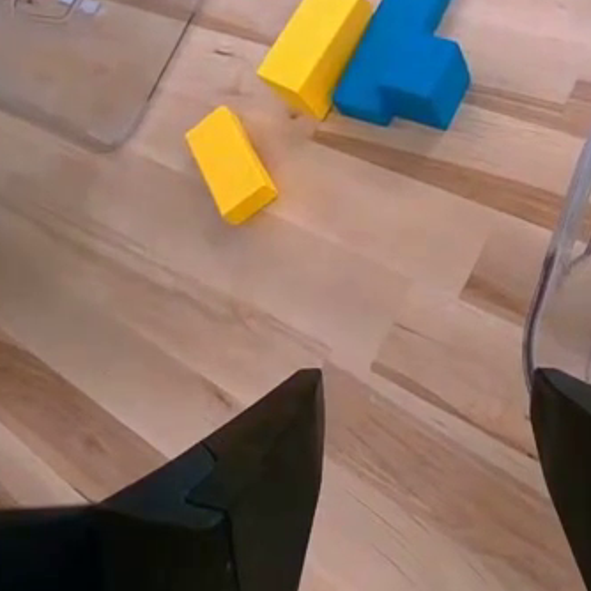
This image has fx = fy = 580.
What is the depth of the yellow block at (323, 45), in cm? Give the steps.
Actual size ≈ 3.5 cm
Edge pixels: (285, 27), (348, 58)
Apparent size = sqrt((348 - 285)^2 + (58 - 27)^2) = 70 px
Depth = focal length * actual size / apparent size = 580 * 3.5 / 70 = 29.0 cm
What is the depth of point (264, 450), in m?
0.07
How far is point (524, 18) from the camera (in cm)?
27.8
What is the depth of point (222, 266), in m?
0.31
